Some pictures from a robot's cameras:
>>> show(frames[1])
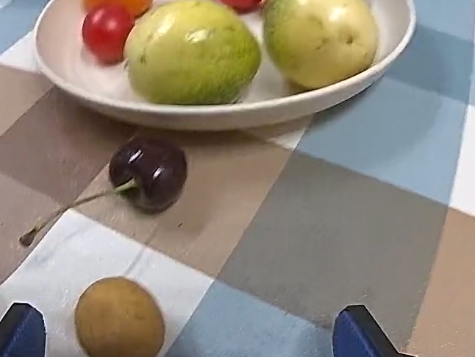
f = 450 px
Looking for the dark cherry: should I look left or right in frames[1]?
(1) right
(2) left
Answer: 2
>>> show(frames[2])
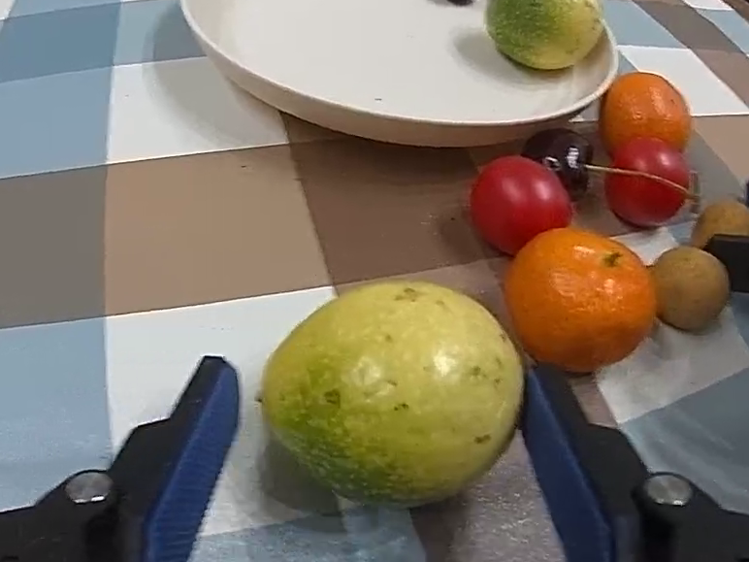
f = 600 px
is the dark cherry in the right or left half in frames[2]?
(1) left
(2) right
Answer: 2
